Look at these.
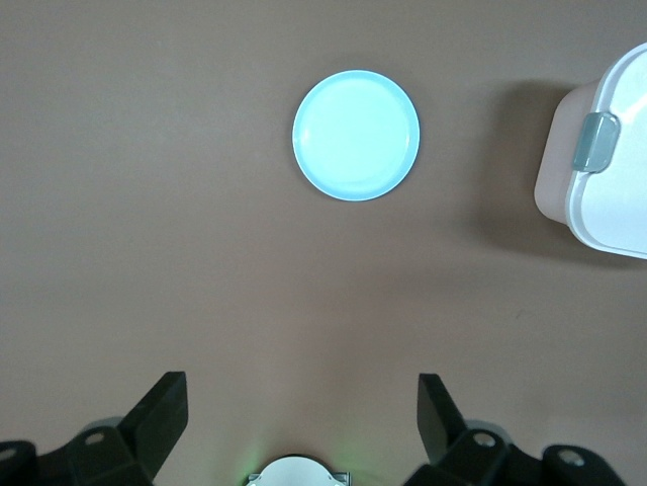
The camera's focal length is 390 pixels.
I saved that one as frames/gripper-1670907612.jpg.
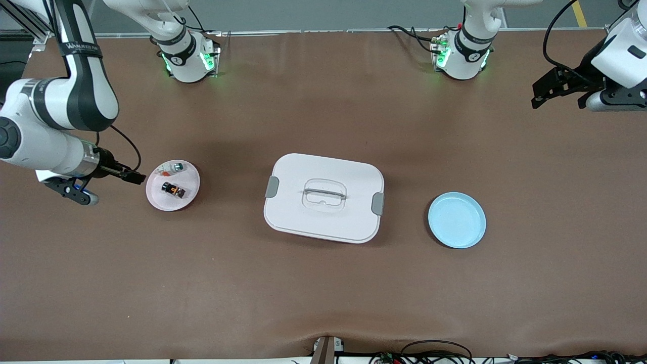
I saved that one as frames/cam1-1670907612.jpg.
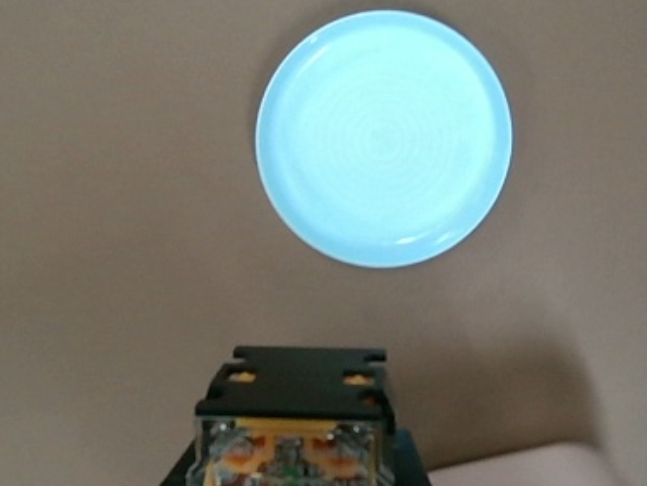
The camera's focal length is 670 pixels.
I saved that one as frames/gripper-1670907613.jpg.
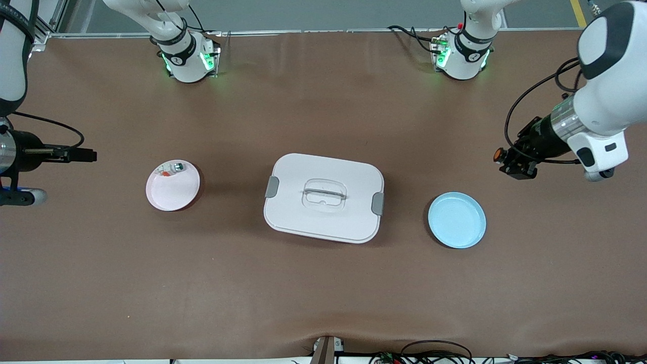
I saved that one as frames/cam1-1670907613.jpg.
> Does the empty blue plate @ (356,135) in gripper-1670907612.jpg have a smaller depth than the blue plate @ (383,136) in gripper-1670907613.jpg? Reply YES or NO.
NO
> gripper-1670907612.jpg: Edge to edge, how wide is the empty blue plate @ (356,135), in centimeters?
About 18.7 centimeters
